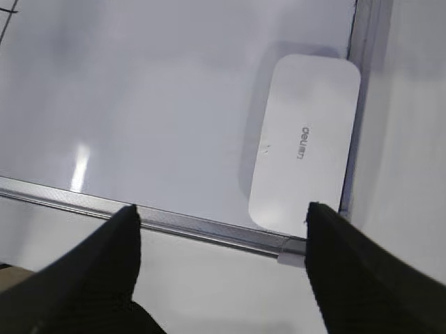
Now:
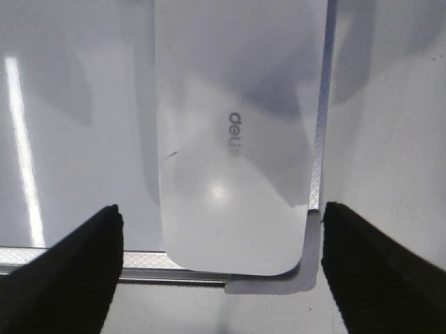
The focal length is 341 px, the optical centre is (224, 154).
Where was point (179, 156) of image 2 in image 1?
[270, 148]
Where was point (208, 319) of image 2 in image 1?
[257, 295]
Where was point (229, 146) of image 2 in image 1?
[300, 145]
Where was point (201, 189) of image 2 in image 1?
[279, 169]
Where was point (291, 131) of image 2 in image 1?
[337, 142]
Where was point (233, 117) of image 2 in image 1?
[305, 130]
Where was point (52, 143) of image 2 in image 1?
[189, 144]
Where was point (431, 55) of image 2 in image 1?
[427, 125]
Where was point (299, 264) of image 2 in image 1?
hidden
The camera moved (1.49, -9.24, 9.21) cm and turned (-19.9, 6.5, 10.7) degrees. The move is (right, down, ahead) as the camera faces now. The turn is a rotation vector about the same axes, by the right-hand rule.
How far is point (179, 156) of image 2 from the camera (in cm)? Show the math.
In image 1: (270, 148)
Lens distortion: small
Corrected for the turn = (270, 148) rotated by (19.9, -6.5, -10.7) degrees = (219, 19)
Parallax in y = 19 - 156 = -137 px
Pixels from centre = 19 - 154 = -135 px
Depth = (focal length · move down - pixels from centre · move ahead) / parallax = (341 · (-9.24) - (-135) · 9.21) / (-137) = (-3150.84 - (-1243.35)) / (-137) = -1907.49 / (-137) = 13.9 cm
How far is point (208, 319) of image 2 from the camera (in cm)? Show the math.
In image 1: (257, 295)
Lens distortion: small
Corrected for the turn = (257, 295) rotated by (19.9, -6.5, -10.7) degrees = (230, 165)
Parallax in y = 165 - 319 = -154 px
Pixels from centre = 165 - 154 = 11 px
Depth = (focal length · move down - pixels from centre · move ahead) / parallax = (341 · (-9.24) - 11 · 9.21) / (-154) = (-3150.84 - 101.31) / (-154) = -3252.15 / (-154) = 21.1 cm
